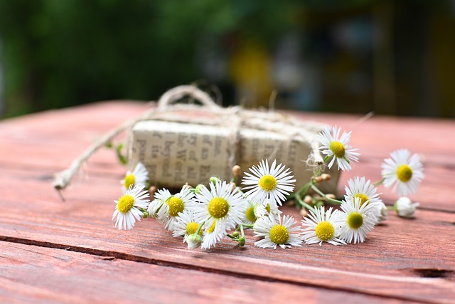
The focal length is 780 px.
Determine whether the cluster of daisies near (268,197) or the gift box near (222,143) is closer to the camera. the cluster of daisies
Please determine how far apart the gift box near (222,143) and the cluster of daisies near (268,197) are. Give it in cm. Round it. around 5 cm
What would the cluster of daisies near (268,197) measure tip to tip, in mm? around 99 mm
